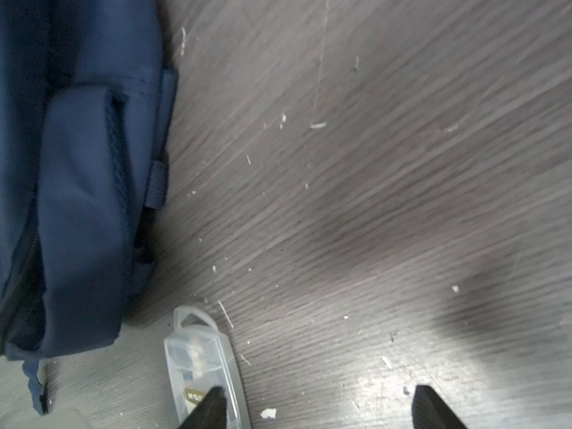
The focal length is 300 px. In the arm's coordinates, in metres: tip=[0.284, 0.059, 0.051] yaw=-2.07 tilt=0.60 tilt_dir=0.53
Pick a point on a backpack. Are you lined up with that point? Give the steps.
Backpack: at (46, 84)
Going straight down, the gripper lands at: (376, 342)
Offset right in the image ≈ -0.147 m
Offset up in the image ≈ 0.105 m
Image right, in the arm's axes = (cos(yaw), sin(yaw)) = (cos(-2.07), sin(-2.07)) = (-0.479, -0.878)
Image up, in the arm's axes = (-sin(yaw), cos(yaw)) = (0.878, -0.479)
Move = offset right · image right + offset up · image up = -0.147 · (-0.479, -0.878) + 0.105 · (0.878, -0.479) = (0.163, 0.079) m
Goal = tip + move = (0.284, 0.059) + (0.163, 0.079) = (0.447, 0.138) m
Distance to move = √(0.163² + 0.079²) = 0.181 m
Lined up (within 0.02 m)? 0.181 ≥ 0.02, so no
